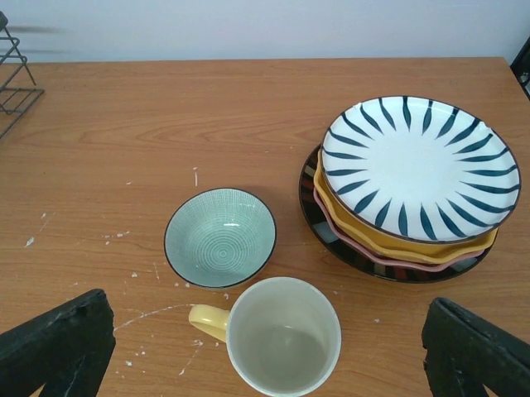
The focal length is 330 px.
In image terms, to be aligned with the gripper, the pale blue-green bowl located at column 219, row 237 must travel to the right.
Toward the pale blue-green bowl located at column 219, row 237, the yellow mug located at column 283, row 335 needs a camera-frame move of 2.7 inches to the left, 3.4 inches up and 2.3 inches forward.
